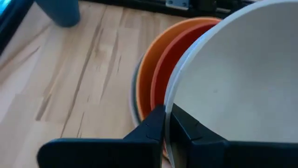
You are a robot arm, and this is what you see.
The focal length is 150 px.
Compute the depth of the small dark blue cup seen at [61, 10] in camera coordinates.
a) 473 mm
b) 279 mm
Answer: b) 279 mm
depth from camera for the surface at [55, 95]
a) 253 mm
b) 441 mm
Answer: a) 253 mm
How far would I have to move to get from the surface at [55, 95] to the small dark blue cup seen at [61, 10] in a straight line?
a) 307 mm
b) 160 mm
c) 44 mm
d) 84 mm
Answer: b) 160 mm
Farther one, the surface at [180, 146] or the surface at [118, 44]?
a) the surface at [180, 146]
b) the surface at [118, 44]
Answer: b) the surface at [118, 44]
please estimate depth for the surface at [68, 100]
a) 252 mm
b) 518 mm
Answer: a) 252 mm
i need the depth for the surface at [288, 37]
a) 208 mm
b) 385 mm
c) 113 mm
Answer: c) 113 mm
